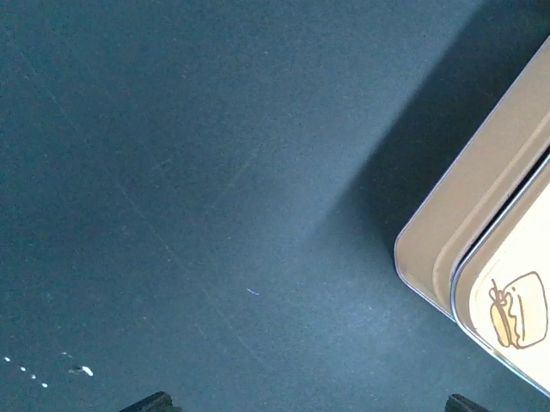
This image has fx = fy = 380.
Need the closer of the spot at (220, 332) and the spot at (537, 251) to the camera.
spot at (537, 251)
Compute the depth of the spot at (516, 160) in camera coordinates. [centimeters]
14.8
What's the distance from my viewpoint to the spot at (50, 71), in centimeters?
17.4
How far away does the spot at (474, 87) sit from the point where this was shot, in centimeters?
19.0
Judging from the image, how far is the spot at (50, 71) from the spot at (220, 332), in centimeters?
14.7
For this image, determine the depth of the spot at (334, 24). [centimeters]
17.9
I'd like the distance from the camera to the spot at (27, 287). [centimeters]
18.5
